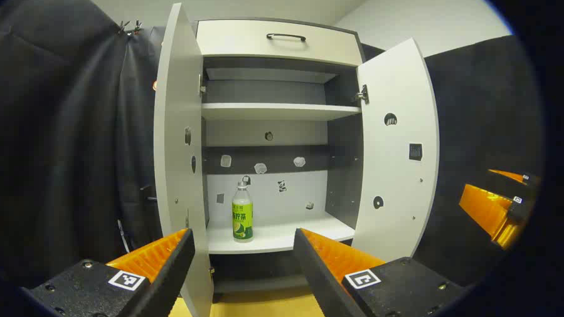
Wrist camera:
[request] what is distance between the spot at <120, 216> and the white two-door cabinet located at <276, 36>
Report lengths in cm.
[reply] roughly 101.2 centimetres
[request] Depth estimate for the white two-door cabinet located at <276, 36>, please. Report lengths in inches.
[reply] 18.6 inches.
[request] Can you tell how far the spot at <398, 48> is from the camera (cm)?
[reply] Its depth is about 35.9 centimetres.
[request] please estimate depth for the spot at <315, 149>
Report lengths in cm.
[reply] 79.3 centimetres.
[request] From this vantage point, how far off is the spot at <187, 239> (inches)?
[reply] Approximately 5.1 inches.
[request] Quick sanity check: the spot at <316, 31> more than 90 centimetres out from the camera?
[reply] No
